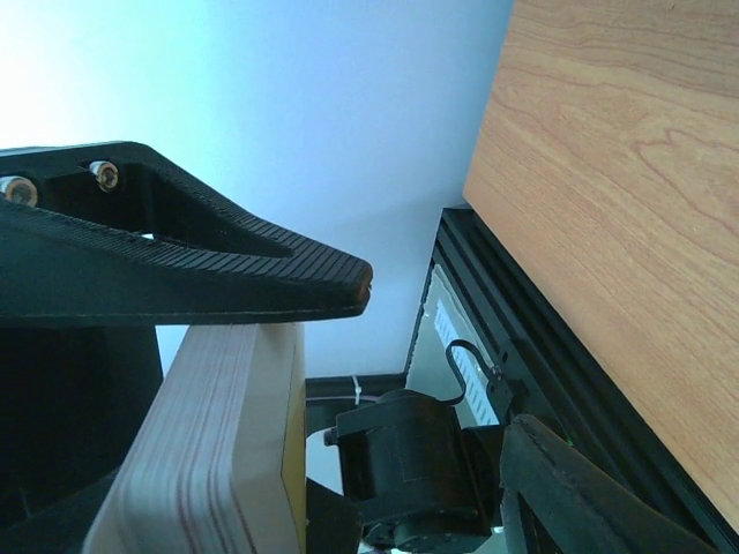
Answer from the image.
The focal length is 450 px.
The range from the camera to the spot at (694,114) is 21.3 centimetres.
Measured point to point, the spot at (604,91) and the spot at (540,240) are 10.7 centimetres apart.
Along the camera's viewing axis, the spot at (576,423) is 29.6 centimetres out.
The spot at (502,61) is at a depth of 38.9 centimetres.
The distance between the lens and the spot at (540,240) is 33.3 centimetres.
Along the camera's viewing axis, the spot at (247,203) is 50.0 centimetres out.
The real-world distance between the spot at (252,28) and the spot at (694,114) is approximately 35.0 centimetres.
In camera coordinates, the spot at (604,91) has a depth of 27.0 centimetres.
